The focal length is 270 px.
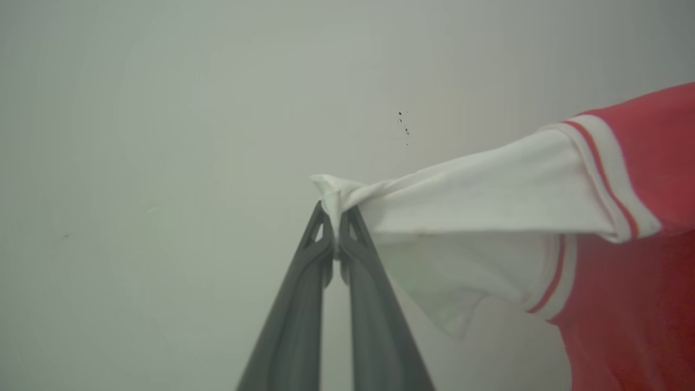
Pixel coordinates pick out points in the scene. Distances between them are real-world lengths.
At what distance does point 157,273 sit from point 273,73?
1.142 feet

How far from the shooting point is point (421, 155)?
39.9 centimetres

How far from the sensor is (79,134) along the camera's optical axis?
0.386 metres

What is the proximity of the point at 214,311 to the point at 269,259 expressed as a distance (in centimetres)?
11.4

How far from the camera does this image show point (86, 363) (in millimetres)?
390

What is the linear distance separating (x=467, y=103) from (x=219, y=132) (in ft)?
1.240

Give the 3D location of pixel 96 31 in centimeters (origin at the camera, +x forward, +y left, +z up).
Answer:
(38.8, 38.7, 24.1)

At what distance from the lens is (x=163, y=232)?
0.391m

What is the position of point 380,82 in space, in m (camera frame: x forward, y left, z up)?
(0.401, -0.052, 0.158)

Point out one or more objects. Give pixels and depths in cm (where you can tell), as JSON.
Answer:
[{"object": "plain pale wall", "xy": [163, 108], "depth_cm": 39.5}, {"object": "garment", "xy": [516, 217]}]

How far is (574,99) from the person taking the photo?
40.9 centimetres

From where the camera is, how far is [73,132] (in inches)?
15.17

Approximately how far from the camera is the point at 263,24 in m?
0.403

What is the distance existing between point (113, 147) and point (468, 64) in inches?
21.98

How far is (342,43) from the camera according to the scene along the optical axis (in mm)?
404
